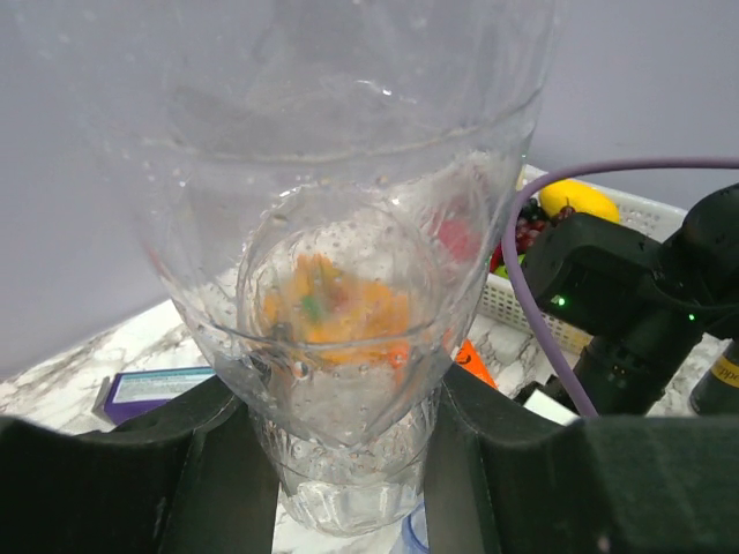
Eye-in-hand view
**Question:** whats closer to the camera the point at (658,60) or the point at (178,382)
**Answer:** The point at (178,382)

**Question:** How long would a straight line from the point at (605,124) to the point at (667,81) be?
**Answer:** 5 in

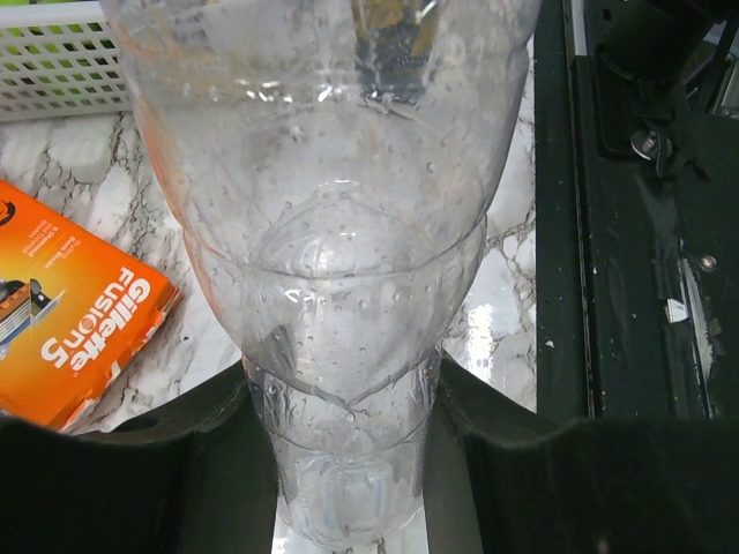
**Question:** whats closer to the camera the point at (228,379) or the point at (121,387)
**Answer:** The point at (228,379)

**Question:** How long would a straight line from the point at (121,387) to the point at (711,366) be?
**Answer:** 14 in

